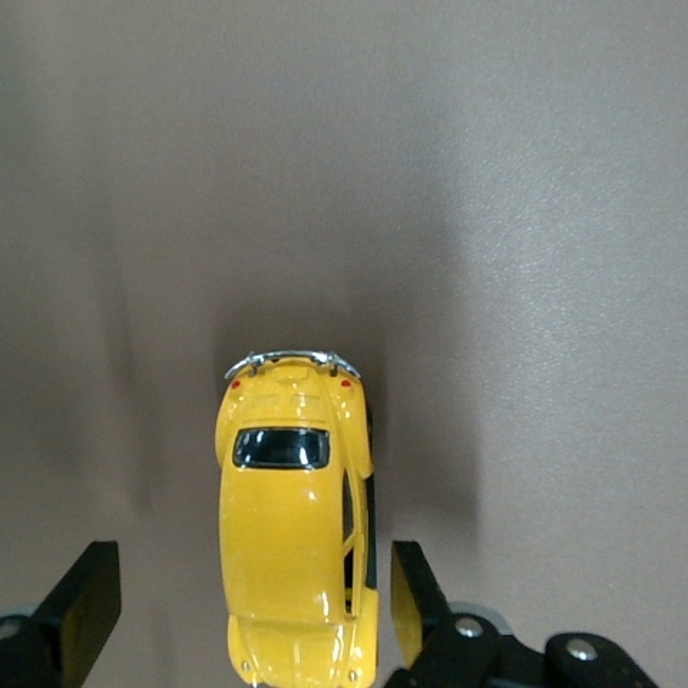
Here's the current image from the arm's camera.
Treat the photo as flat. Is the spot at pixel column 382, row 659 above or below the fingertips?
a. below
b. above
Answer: a
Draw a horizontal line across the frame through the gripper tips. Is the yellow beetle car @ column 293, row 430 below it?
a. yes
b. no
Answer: b
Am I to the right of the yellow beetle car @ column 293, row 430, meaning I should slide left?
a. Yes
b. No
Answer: b
